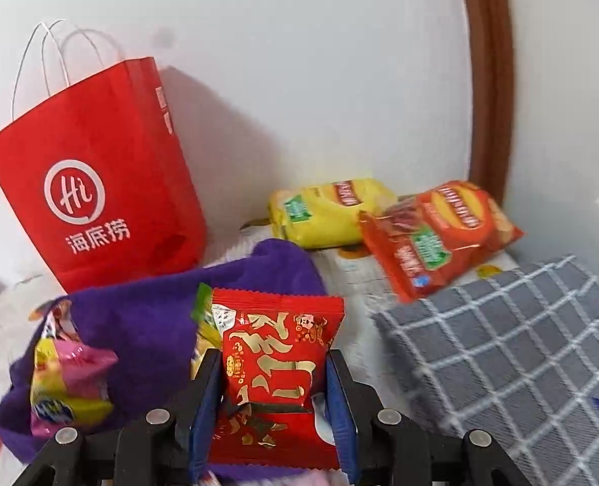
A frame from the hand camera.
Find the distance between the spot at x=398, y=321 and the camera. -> 9.4 in
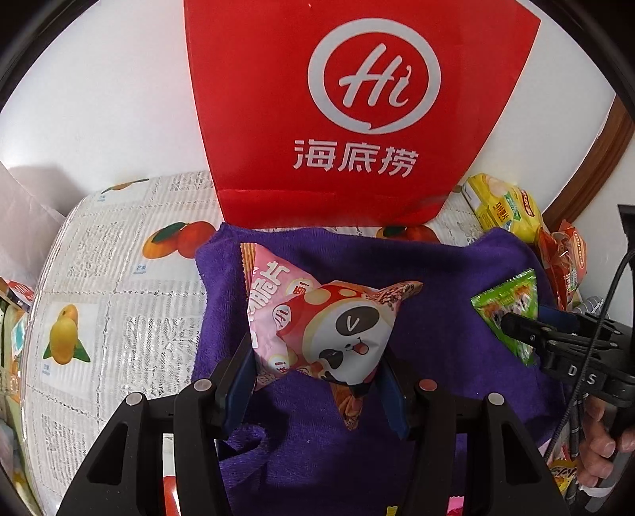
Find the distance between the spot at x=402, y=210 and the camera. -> 8.7 in
